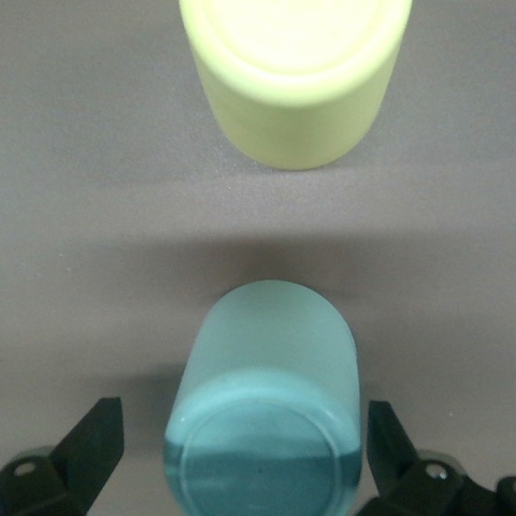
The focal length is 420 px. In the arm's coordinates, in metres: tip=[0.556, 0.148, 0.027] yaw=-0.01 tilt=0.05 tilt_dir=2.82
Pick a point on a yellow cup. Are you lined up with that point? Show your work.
Yellow cup: pixel (294, 72)
Where the gripper would land: (249, 411)
Gap right in the image: about 0.018 m
Gap up in the image: about 0.110 m
Image right, in the arm's axes = (cos(yaw), sin(yaw)) = (cos(-0.01), sin(-0.01)) = (1.000, -0.010)
Image up, in the arm's axes = (-sin(yaw), cos(yaw)) = (0.010, 1.000)
Move = gap right * image right + gap up * image up = 0.018 * (1.000, -0.010) + 0.110 * (0.010, 1.000) = (0.019, 0.110) m
Target = tip + move = (0.556, 0.148) + (0.019, 0.110) = (0.575, 0.258) m
Length of the move = sqrt(0.019^2 + 0.110^2) = 0.112 m
Lined up (within 0.02 m)? 0.112 >= 0.02, so no
